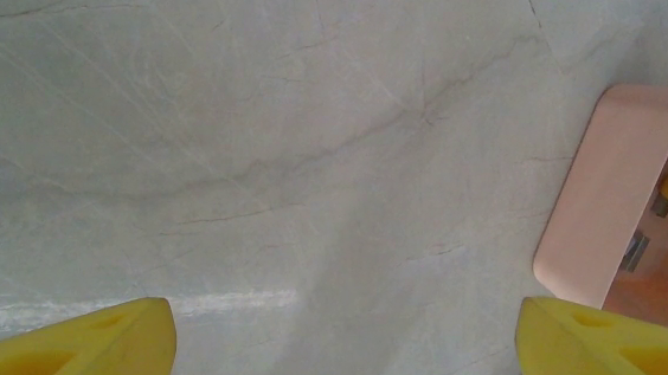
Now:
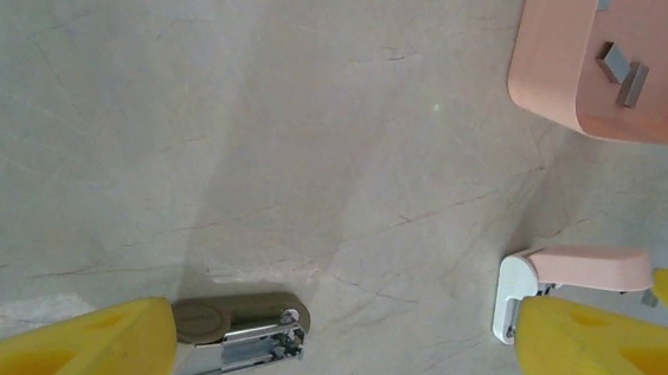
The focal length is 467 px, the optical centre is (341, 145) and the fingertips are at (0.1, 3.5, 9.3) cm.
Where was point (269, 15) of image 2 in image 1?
[344, 232]
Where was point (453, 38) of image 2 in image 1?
[494, 228]
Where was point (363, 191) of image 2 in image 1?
[396, 364]
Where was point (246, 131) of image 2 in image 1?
[307, 330]
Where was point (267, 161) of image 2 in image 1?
[319, 352]
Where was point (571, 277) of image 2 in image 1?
out of view
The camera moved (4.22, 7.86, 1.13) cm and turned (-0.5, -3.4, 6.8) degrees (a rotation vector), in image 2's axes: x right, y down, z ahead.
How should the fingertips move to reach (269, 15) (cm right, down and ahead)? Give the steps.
In image 1: (344, 232)
Lens distortion: small
Without the rotation = (344, 232) rotated by (0.5, 3.4, -6.8) degrees = (382, 225)
Shift in y = 225 − 15 = 210 px
Pixels from centre = 225 − 145 = 80 px
Depth = (focal length × move down − pixels from centre × move ahead) / shift = (467 × 7.86 − 80 × 1.13) / 210 = (3670.62 − 90.4) / 210 = 3580.22 / 210 = 17.0 cm
Right of the camera = (x − centre x) × depth / focal length = (269 − 341) × 17.0 / 467 = -2.6 cm
Down from the camera = (y − centre y) × depth / focal length = (15 − 145) × 17.0 / 467 = -4.7 cm
Offset = (right, down, depth) − fingertips = (-2.6, -4.7, 17.0) − (0.1, 3.5, 9.3) = (-2.7, -8.2, 7.7) cm
Would closing now pinch that exact spot? no
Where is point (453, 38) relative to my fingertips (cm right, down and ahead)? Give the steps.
In image 1: (494, 228)
Lens distortion: small
Without the rotation = (494, 228) rotated by (0.5, 3.4, -6.8) degrees = (534, 205)
Shift in y = 205 − 38 = 167 px
Pixels from centre = 205 − 145 = 60 px
Depth = (focal length × move down − pixels from centre × move ahead) / shift = (467 × 7.86 − 60 × 1.13) / 167 = (3670.62 − 67.8) / 167 = 3602.82 / 167 = 21.6 cm
Right of the camera = (x − centre x) × depth / focal length = (453 − 341) × 21.6 / 467 = 5.2 cm
Down from the camera = (y − centre y) × depth / focal length = (38 − 145) × 21.6 / 467 = -4.9 cm
Offset = (right, down, depth) − fingertips = (5.2, -4.9, 21.6) − (0.1, 3.5, 9.3) = (5.1, -8.4, 12.3) cm
Would closing now pinch that exact spot? no
